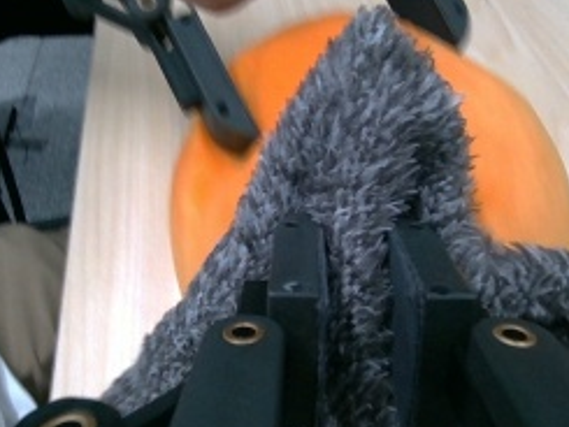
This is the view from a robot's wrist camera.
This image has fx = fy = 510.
**Question:** what is distance of pixel column 10, row 138 to the camera
**Answer:** About 54.1 in from the camera.

**Question:** Depth of pixel column 361, row 168 from the viewer?
**Answer:** The camera is 3.5 in from pixel column 361, row 168.

**Question:** From where the camera is, is pixel column 423, row 80 the more distant one compared to pixel column 66, row 66? True or false?
**Answer:** False.

**Question:** am i right that pixel column 444, row 3 is further from camera than pixel column 114, row 323
True or false?
**Answer:** False.

**Question:** Give me the range from the camera to pixel column 200, row 82.
**Answer:** It's roughly 5.2 in from the lens.

